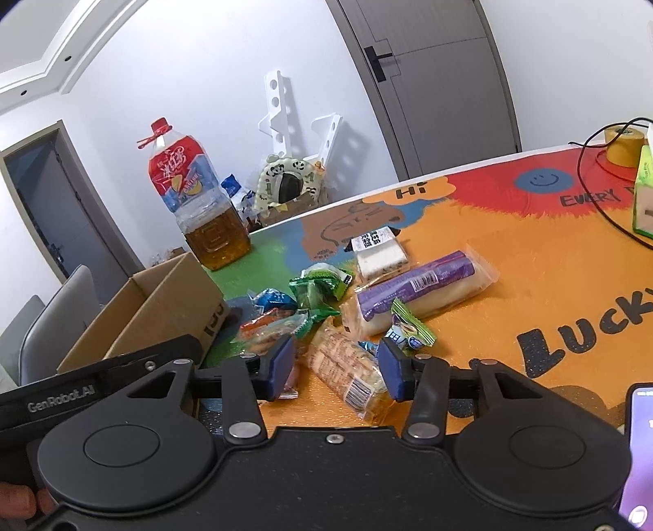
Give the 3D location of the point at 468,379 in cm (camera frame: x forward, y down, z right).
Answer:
(8.4, 3.4, 4.2)

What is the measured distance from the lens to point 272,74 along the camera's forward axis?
153.6 centimetres

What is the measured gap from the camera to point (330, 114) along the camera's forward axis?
5.528ft

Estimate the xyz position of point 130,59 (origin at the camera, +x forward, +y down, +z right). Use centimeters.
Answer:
(149.6, -159.0, -154.5)

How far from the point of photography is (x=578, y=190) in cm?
29.8

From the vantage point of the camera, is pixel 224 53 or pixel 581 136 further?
pixel 224 53

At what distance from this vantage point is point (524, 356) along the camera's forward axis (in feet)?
0.595

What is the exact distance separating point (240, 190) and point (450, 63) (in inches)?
64.31

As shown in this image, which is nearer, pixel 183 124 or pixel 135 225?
pixel 183 124

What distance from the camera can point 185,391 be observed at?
0.233ft

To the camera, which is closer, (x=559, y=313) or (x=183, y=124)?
(x=559, y=313)

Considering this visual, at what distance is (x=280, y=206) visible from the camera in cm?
173.1

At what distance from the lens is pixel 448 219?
0.369 m

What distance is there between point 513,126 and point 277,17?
159.2 centimetres

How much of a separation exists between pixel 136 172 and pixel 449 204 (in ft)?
8.494

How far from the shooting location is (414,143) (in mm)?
1723

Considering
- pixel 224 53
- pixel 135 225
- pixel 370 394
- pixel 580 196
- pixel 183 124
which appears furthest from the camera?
pixel 135 225

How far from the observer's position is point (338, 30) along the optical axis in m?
1.372

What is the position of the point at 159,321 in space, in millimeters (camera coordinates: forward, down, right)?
(269, 52, -177)

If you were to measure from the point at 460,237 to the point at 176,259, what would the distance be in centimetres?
34.6

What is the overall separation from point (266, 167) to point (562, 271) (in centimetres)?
155.6

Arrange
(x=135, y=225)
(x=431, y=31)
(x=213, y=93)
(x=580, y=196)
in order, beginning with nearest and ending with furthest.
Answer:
1. (x=580, y=196)
2. (x=431, y=31)
3. (x=213, y=93)
4. (x=135, y=225)

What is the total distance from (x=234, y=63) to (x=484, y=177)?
1.829 metres
